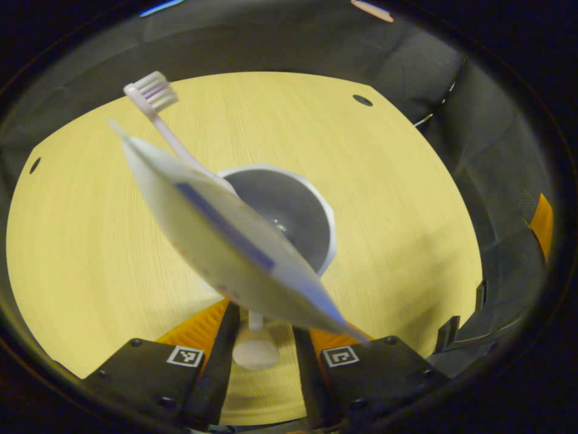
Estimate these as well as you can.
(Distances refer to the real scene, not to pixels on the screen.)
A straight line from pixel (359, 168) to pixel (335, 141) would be 7.3 cm long.
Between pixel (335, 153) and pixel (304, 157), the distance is 6.1 cm.
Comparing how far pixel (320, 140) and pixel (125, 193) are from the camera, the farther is pixel (320, 140).
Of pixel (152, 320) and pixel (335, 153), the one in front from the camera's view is pixel (152, 320).
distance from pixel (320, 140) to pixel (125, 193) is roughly 34.0 cm
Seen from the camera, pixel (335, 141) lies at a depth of 32.9 cm.
